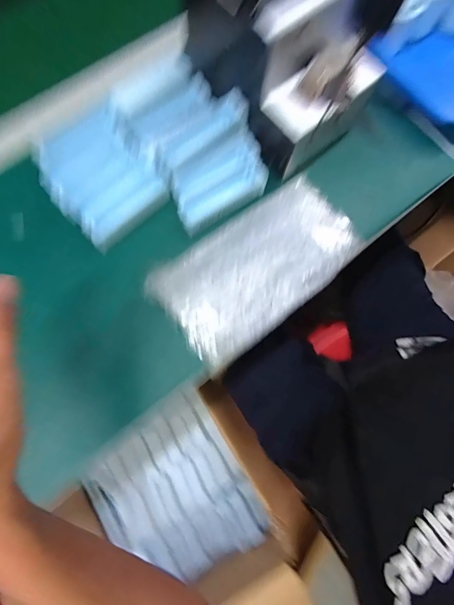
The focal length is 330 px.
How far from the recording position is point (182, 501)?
766 mm

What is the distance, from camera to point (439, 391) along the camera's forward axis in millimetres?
304

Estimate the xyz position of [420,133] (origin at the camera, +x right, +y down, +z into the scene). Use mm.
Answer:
(248, -218, 421)

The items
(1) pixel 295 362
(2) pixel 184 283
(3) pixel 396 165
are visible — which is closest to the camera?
(2) pixel 184 283

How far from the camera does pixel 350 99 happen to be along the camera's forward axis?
1.107ft

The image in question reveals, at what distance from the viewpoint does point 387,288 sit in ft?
2.149

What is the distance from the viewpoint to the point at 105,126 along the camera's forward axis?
376mm

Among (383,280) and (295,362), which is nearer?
(295,362)

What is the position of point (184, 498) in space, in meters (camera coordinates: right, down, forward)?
(-0.100, 0.458, 0.766)

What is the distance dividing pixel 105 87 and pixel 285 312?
33.4 centimetres

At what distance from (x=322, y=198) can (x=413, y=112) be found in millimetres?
169

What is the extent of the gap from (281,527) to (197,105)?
0.691 meters

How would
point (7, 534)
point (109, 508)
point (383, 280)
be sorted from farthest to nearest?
point (109, 508), point (383, 280), point (7, 534)

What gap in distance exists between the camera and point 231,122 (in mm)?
356

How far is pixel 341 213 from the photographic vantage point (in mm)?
404

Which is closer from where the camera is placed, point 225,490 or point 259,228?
point 259,228

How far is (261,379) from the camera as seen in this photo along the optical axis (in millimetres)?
569

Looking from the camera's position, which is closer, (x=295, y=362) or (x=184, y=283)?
(x=184, y=283)

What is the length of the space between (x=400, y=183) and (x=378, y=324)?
0.335 metres

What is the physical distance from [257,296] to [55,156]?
0.268 meters

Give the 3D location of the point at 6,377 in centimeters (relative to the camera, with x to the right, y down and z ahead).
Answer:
(-12.8, 4.4, 19.0)

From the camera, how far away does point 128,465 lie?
0.760 m

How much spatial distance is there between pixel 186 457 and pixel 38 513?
61.2 cm
